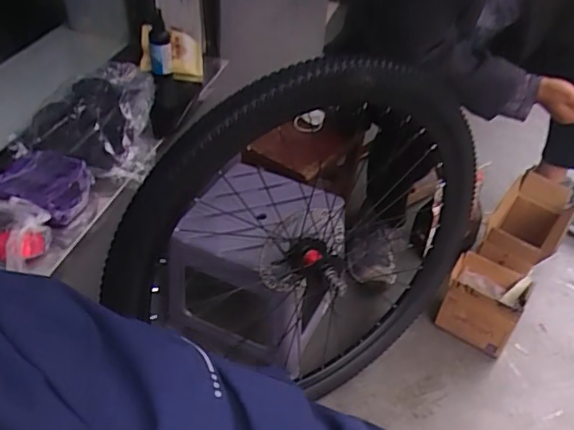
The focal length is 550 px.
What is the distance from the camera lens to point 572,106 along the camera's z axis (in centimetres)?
84.4

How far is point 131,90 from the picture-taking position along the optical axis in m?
0.842

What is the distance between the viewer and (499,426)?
0.976 m

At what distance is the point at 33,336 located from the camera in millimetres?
237

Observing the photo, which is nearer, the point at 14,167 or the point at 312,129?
the point at 14,167

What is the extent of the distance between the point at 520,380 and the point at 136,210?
79.2cm

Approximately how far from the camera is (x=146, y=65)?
1.019 metres

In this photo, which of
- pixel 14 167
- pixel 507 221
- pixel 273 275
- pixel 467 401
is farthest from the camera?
pixel 507 221

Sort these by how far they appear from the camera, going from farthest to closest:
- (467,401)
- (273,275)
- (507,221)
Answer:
(507,221), (467,401), (273,275)

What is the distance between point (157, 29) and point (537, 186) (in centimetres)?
89.2

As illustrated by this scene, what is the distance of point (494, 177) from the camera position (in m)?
1.233

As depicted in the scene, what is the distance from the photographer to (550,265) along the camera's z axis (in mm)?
1235

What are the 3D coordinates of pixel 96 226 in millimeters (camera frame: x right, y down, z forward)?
(-358, 22, 1040)

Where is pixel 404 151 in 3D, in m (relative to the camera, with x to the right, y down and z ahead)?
(0.177, -0.096, 0.821)

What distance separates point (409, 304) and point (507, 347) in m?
0.235

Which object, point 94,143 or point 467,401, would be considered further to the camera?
point 467,401

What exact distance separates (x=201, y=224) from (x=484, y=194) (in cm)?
66.0

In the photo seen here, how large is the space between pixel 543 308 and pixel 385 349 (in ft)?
1.298

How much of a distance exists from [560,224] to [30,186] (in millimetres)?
975

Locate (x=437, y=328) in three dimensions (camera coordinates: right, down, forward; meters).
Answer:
(0.310, 0.235, 1.123)

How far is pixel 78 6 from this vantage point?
3.362ft

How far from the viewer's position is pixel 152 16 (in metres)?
0.985

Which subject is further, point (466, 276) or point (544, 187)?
point (544, 187)
